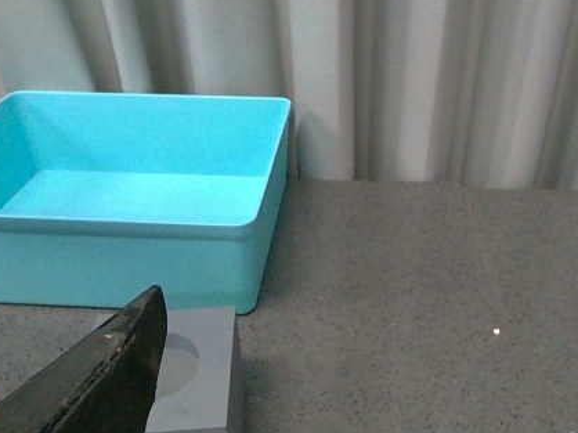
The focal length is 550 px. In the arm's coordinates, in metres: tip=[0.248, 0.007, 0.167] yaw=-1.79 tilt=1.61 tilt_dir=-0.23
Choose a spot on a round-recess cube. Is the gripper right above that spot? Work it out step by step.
Round-recess cube: pixel (190, 419)
Going straight down, the gripper lands: below the image
Gap right in the image ≈ -0.088 m
Gap up in the image ≈ 0.119 m
Image right, in the arm's axes = (cos(yaw), sin(yaw)) = (cos(-1.79), sin(-1.79)) = (-0.217, -0.976)
Image up, in the arm's axes = (-sin(yaw), cos(yaw)) = (0.976, -0.217)
Move = gap right · image right + gap up · image up = -0.088 · (-0.217, -0.976) + 0.119 · (0.976, -0.217) = (0.135, 0.060) m
Target = tip + move = (0.248, 0.007) + (0.135, 0.060) = (0.383, 0.067) m
Length of the move = √(0.135² + 0.060²) = 0.148 m
Lined up (within 0.02 m)? 0.148 ≥ 0.02, so no
